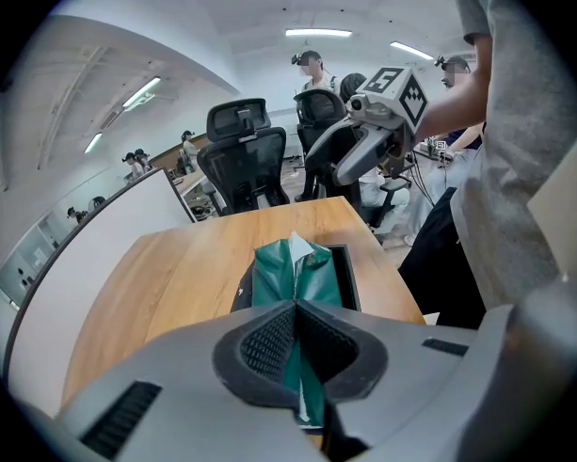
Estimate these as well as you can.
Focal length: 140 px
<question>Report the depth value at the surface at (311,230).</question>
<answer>Around 37.7cm.</answer>
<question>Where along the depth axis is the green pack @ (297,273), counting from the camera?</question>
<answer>Around 12.8cm.</answer>
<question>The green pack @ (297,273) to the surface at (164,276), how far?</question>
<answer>Around 43.5cm.</answer>
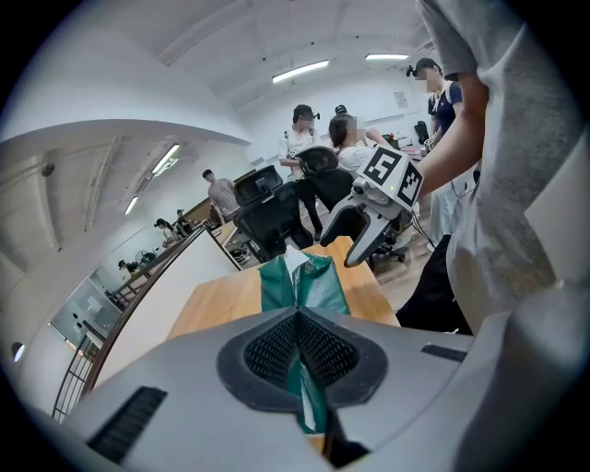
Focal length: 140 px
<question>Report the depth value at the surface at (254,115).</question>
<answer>Around 317.9cm.</answer>
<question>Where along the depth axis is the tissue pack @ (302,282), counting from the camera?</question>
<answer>Around 13.1cm.</answer>
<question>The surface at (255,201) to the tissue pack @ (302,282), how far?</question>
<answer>Around 81.9cm.</answer>
